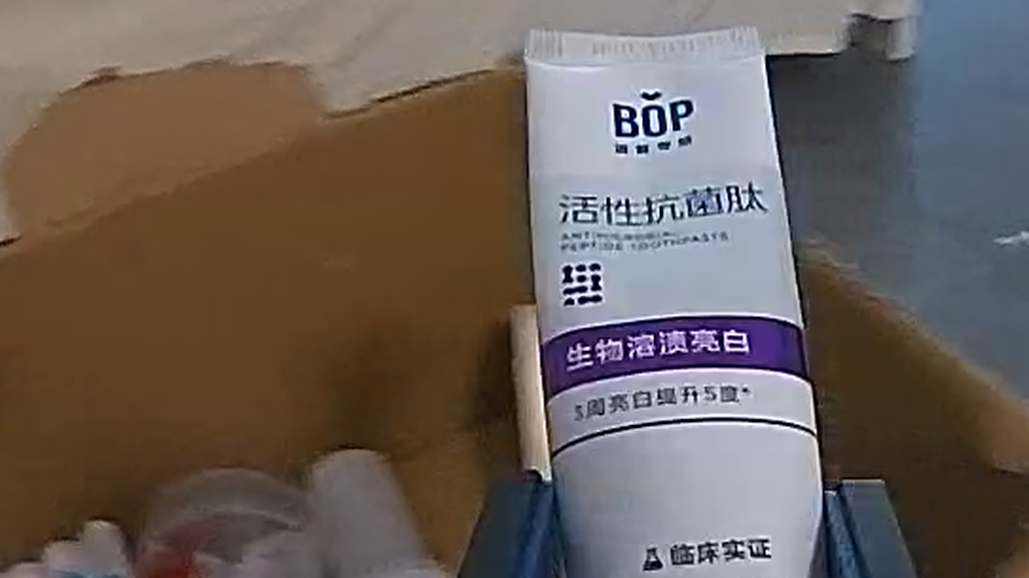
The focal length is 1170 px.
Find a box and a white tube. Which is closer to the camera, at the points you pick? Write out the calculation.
Box: pixel (239, 273), depth ≈ 35.1 cm
White tube: pixel (662, 239), depth ≈ 12.2 cm
Depths: 12.2 < 35.1
Answer: white tube
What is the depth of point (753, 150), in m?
0.127
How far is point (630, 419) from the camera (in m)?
0.114
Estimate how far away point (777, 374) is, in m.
0.117
